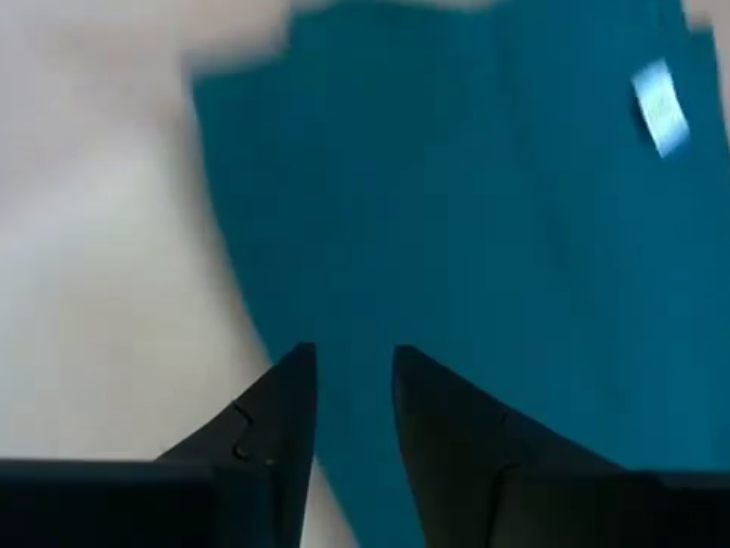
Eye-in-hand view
In the wrist camera view, aligning the jaws with the small white tag takes a move of 14.4 centimeters right and 5.1 centimeters up.
The small white tag is at a depth of 21.2 centimeters.
